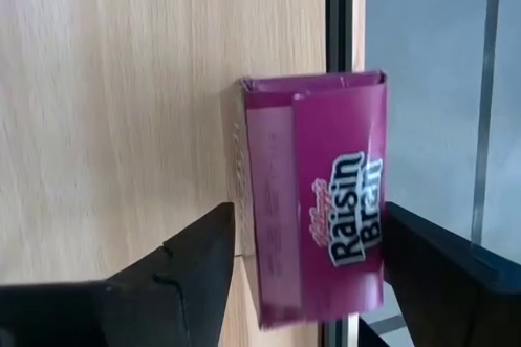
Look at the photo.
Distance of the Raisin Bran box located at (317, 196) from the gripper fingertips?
About 0.028 m from the Raisin Bran box located at (317, 196).
